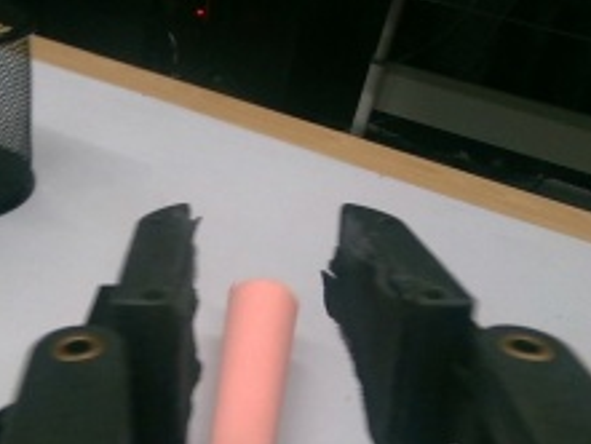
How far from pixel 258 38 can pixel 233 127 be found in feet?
4.61

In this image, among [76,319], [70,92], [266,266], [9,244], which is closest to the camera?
[76,319]

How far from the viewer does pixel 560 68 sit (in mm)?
1637

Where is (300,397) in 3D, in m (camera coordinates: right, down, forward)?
(0.001, 0.072, 0.242)

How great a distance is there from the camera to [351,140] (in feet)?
1.71

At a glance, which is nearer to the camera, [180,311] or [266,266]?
[180,311]

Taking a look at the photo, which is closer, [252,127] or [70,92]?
[70,92]

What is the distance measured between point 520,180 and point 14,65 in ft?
6.50

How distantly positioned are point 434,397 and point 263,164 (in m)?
0.34

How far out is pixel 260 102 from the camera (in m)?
1.84

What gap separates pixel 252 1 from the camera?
173.2 centimetres

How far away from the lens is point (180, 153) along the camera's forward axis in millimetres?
395

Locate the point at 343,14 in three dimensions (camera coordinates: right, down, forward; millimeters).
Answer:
(130, -584, 1659)

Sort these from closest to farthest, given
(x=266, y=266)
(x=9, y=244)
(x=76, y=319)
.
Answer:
(x=76, y=319) < (x=9, y=244) < (x=266, y=266)

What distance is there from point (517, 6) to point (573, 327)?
58.64 inches

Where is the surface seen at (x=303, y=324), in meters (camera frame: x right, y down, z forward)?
(0.003, 0.049, 0.279)

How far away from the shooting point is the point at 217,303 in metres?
0.28

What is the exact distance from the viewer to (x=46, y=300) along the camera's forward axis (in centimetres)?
25.2

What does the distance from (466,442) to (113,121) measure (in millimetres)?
389

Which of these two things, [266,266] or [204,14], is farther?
[204,14]

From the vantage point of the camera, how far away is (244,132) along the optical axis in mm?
443

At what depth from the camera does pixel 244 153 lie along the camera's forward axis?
1.363ft

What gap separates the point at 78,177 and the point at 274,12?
1.49m
